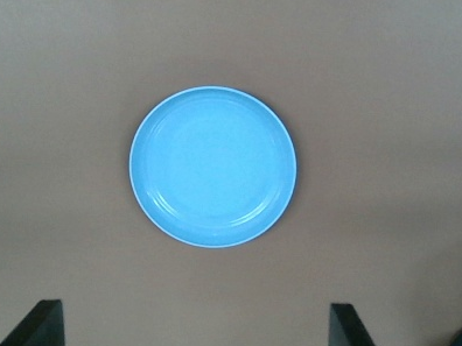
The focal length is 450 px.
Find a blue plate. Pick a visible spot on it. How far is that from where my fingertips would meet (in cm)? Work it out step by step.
Where the fingertips would meet: at (200, 313), depth ≈ 16.4 cm
Blue plate: at (212, 166), depth ≈ 55.6 cm
Forward = object depth - fingertip depth = 55.6 - 16.4 = 39.2 cm
Right of the fingertips ≈ -1.1 cm
Down from the fingertips ≈ -4.0 cm
Straight-line distance = sqrt(forward^2 + right^2 + down^2) = sqrt(39.2^2 + (-1.1)^2 + (-4.0)^2) = 39.4 cm
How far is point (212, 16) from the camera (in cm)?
52.3
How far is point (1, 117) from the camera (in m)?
0.560
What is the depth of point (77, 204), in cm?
58.1
